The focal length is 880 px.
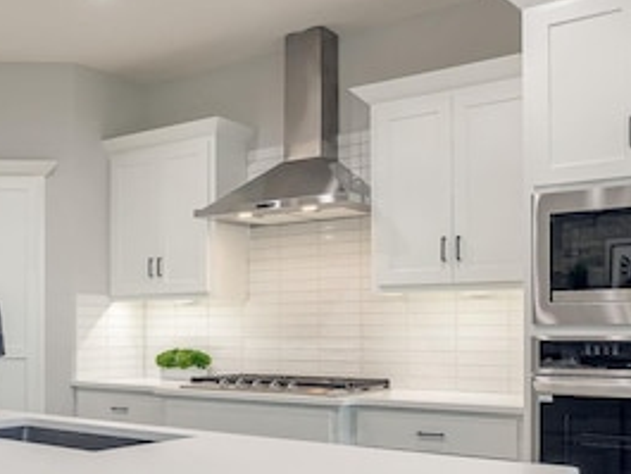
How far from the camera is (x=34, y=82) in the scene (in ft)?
16.7

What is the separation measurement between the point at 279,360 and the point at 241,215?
0.89 meters

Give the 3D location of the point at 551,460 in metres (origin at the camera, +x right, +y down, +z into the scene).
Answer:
(0.85, 0.83, 3.39)

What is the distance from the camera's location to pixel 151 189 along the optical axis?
5.09 m

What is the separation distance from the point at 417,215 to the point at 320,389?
92 cm

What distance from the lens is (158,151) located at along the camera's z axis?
5108mm

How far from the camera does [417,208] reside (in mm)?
4247

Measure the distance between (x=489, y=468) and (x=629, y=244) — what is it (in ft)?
5.19

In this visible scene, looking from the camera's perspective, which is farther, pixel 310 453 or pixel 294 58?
pixel 294 58

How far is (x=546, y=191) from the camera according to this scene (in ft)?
11.6

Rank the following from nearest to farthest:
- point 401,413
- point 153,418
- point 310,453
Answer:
point 310,453 → point 401,413 → point 153,418

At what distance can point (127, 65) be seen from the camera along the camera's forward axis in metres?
5.29

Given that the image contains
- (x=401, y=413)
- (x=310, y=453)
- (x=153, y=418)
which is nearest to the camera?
(x=310, y=453)

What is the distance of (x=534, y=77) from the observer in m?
3.61

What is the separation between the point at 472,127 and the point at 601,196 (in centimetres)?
85

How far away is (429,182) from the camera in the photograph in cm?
422

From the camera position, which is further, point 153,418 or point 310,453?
point 153,418

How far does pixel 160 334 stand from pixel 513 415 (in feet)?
8.26

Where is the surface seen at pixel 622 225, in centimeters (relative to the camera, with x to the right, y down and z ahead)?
(105, -2, 338)

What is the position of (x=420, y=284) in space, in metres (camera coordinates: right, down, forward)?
(0.47, 0.23, 4.21)

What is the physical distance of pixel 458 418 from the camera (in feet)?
12.3

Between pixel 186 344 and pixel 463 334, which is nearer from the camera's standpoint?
pixel 463 334

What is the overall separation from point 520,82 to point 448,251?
758 mm
